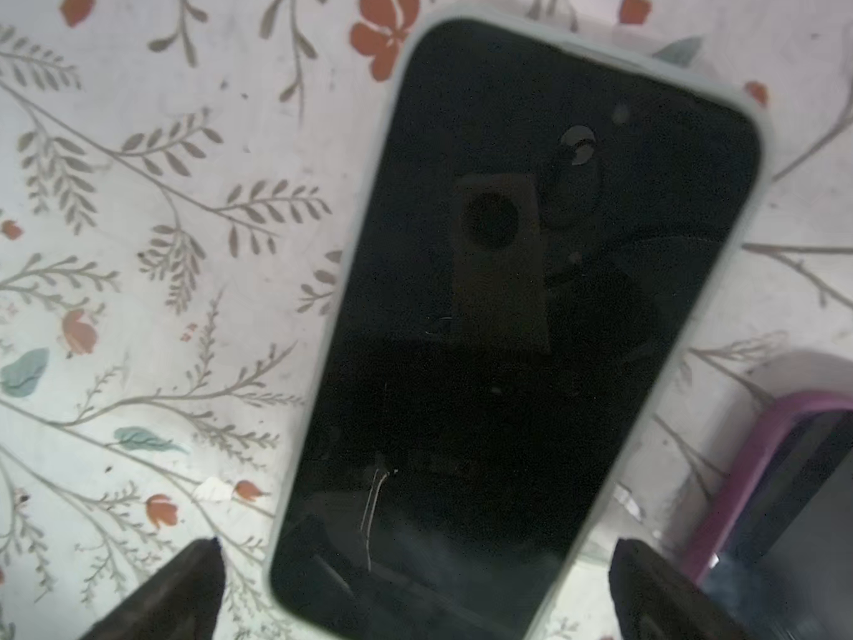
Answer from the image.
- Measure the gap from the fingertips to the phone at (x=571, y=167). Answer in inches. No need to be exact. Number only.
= 3
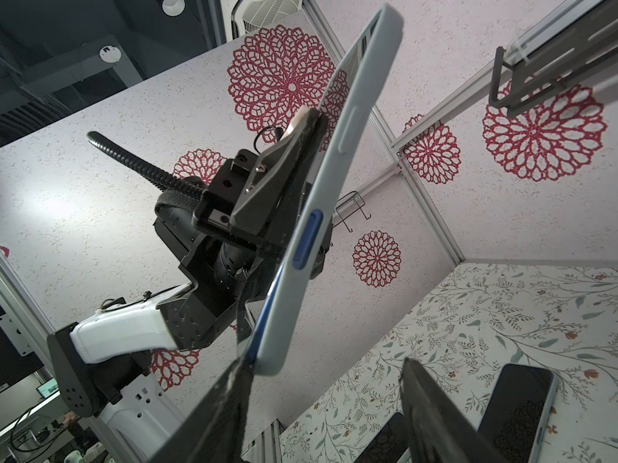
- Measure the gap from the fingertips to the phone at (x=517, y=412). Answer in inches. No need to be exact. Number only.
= 17
